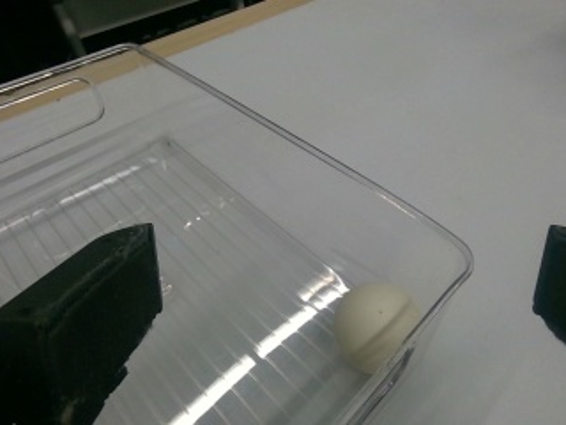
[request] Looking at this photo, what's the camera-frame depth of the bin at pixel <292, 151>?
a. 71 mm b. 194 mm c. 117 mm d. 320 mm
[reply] b
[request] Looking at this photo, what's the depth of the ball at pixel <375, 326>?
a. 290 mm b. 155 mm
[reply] b
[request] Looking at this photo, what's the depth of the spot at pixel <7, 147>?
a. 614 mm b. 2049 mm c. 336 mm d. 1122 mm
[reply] c
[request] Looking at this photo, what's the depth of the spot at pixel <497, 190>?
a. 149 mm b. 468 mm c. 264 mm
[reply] c
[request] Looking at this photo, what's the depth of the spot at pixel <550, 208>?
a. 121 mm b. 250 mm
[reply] b
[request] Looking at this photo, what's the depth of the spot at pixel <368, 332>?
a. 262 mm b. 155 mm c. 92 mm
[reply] b
